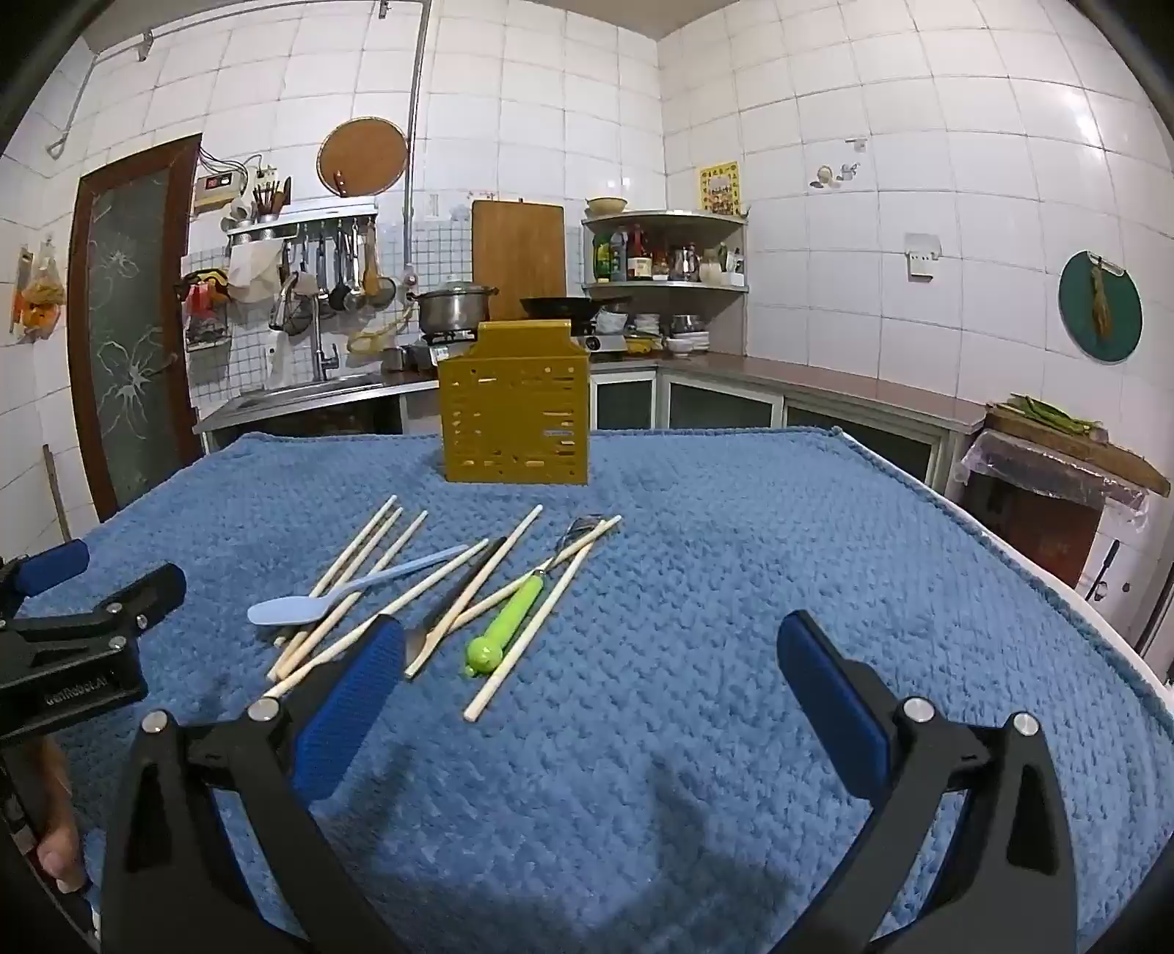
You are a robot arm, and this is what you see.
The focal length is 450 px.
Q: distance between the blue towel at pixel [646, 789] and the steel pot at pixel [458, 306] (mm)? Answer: about 1441 mm
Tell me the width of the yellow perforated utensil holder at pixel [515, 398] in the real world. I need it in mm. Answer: about 151 mm
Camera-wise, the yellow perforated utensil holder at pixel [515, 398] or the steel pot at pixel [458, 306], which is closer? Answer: the yellow perforated utensil holder
